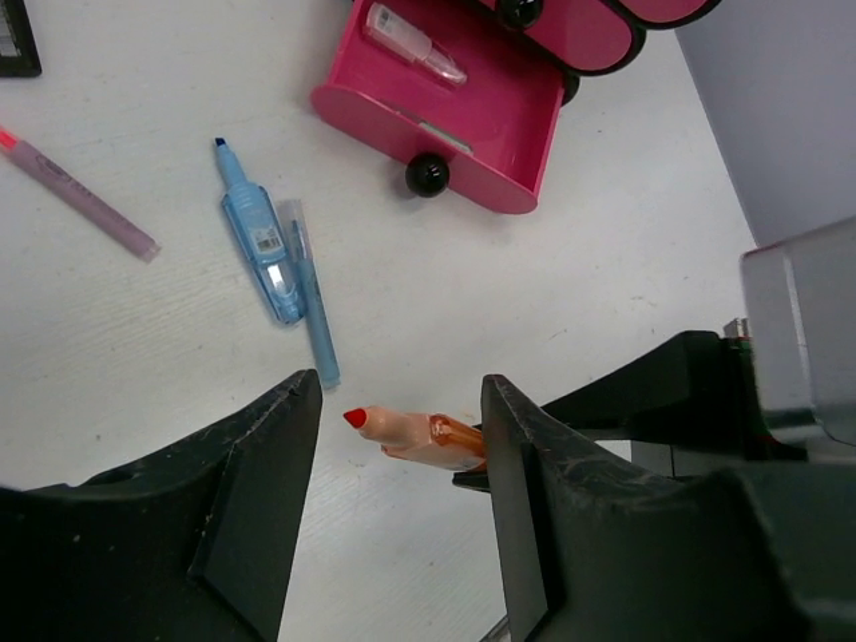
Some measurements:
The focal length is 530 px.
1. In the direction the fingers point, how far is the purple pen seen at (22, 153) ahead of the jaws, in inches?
5.8 in along the approach axis.
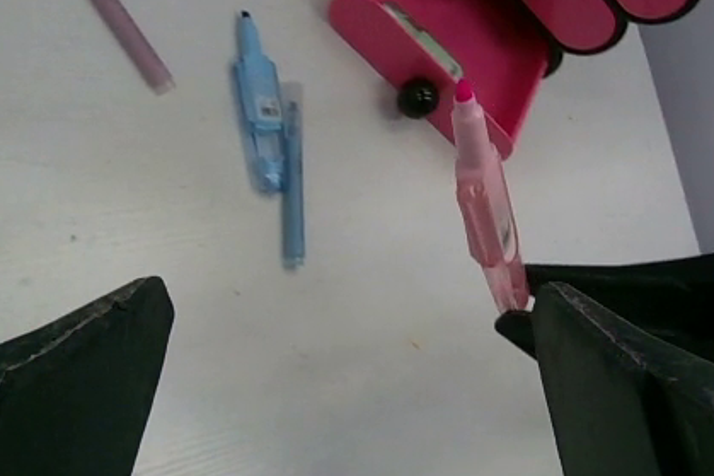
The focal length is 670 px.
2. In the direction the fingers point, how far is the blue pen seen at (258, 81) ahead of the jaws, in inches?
9.6 in along the approach axis.
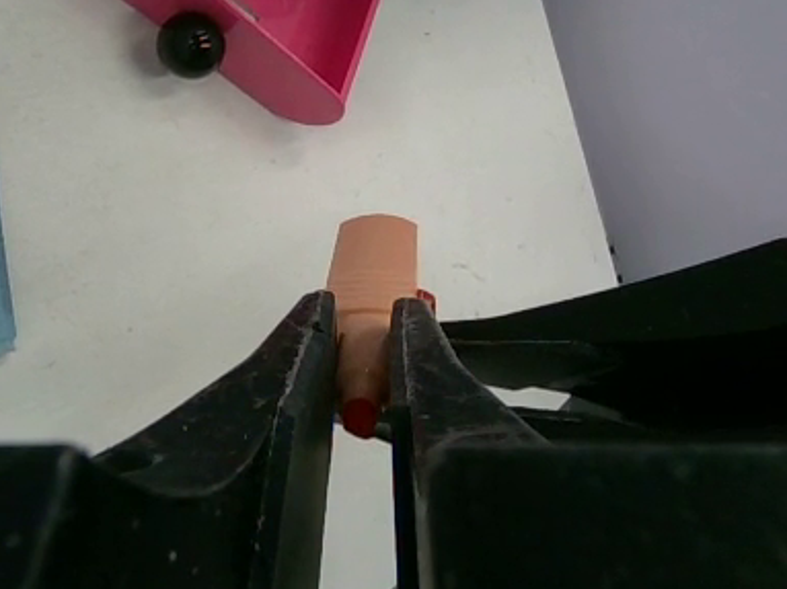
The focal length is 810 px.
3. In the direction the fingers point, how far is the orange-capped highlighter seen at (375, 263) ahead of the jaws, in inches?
1.0 in along the approach axis.
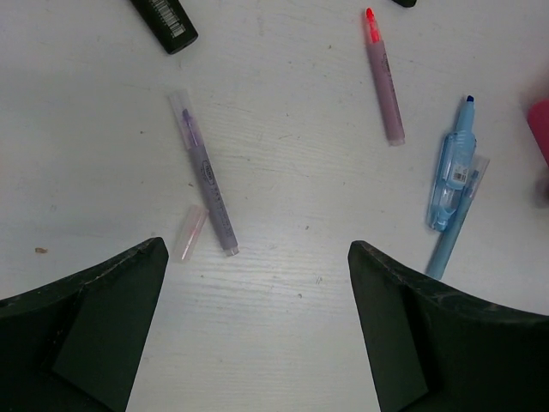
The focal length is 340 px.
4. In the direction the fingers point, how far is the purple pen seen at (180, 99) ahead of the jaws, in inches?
4.8 in along the approach axis.
